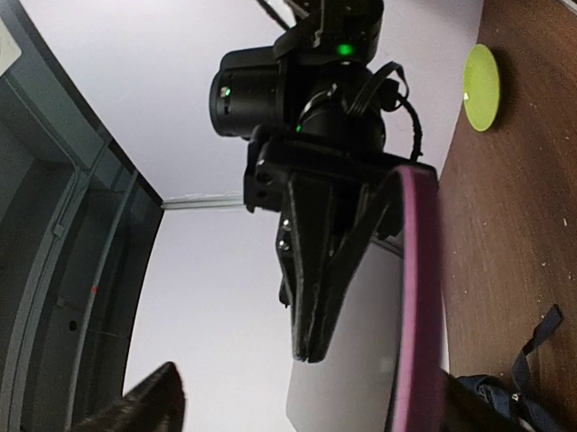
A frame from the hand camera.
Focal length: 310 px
please estimate depth for point (388,125)
(A) 53.2 in
(B) 28.3 in
Answer: B
Can you tell how far point (239,57) is from the camera?
(A) 4.8 in
(B) 8.5 in
Answer: B
depth of point (243,26)
(A) 20.7 in
(B) 34.0 in
Answer: A
Which has more distance from the camera: point (151,370) or point (128,312)?
(A) point (151,370)
(B) point (128,312)
Answer: B
Which is nearest the camera out of point (124,350) and point (144,324)?
(A) point (124,350)
(B) point (144,324)
Answer: B
